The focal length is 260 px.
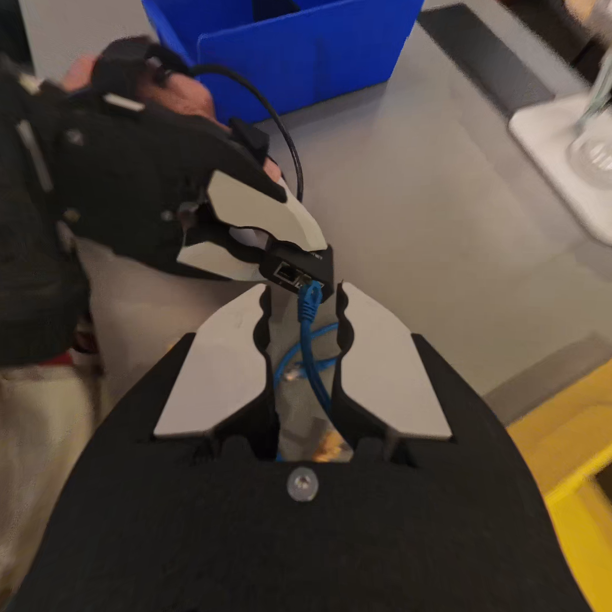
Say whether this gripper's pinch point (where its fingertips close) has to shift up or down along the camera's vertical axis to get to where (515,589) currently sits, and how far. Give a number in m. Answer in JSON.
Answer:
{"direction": "down", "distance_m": 0.052}

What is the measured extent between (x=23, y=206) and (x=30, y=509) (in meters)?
0.258

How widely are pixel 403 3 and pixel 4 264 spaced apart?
1.455ft

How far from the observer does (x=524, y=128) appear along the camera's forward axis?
0.366 metres

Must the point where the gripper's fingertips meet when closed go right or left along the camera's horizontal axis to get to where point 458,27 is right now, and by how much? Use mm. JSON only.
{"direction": "right", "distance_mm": 260}

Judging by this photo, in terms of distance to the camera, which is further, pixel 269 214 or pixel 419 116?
pixel 419 116

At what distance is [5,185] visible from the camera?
75 mm

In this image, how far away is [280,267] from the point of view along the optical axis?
0.546ft

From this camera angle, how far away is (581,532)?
0.720 ft

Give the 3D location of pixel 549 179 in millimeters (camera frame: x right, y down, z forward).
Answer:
(325, -169, 343)

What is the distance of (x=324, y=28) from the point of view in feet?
0.916

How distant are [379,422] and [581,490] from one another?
0.312 metres

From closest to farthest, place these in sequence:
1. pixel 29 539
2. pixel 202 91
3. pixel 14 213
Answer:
pixel 14 213 < pixel 202 91 < pixel 29 539

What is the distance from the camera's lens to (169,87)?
143 millimetres

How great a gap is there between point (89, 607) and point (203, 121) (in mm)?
152

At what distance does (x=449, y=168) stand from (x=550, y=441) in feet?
1.048

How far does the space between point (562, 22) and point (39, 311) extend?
3012mm

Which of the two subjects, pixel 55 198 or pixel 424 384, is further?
pixel 55 198

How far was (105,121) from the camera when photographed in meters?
0.101

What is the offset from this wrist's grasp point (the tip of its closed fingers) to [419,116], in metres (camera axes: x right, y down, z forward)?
(0.163, -0.261, 0.223)

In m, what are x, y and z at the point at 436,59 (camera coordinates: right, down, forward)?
(0.207, -0.392, 0.407)

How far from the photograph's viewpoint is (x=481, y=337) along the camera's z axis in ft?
0.888

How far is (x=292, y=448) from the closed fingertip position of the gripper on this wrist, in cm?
15.8

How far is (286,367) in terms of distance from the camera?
0.247 metres

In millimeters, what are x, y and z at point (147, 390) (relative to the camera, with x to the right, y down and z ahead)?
(-44, 24, 71)

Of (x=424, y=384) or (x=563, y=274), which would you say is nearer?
(x=424, y=384)

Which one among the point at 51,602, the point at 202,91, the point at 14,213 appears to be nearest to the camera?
the point at 51,602
